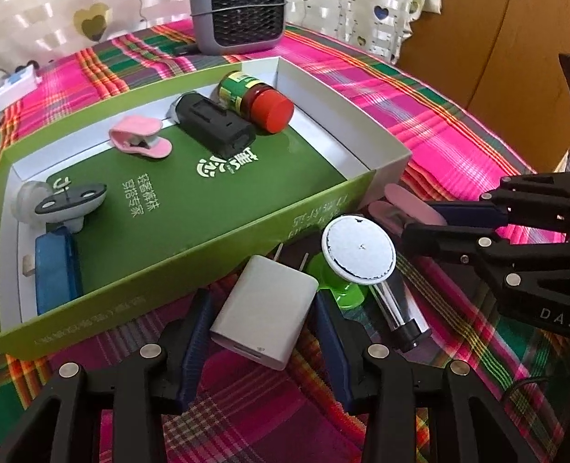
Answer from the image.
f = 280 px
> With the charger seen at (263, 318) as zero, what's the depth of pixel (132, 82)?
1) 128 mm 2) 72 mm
1) 128 mm
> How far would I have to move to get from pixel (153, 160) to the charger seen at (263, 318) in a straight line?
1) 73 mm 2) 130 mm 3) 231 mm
2) 130 mm
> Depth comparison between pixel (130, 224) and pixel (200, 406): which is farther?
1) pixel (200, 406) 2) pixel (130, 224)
2) pixel (130, 224)
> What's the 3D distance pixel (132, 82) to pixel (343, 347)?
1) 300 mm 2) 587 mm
1) 300 mm
